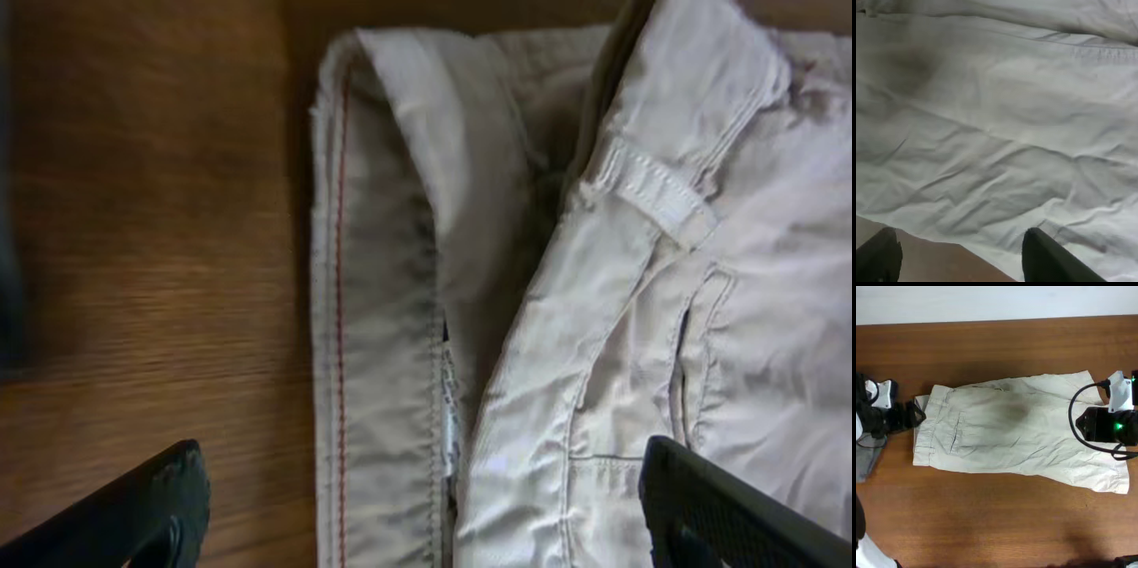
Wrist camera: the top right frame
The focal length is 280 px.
Q: how much further does the gripper need to advance to be level with the shorts at (971, 134)
a. 0.87 metres
b. 0.43 metres
c. 1.79 metres
d. 0.21 metres
A: d
Q: For alignment with the shorts at (971, 134), is a rightward move of the end effector required?
a. Yes
b. No
A: a
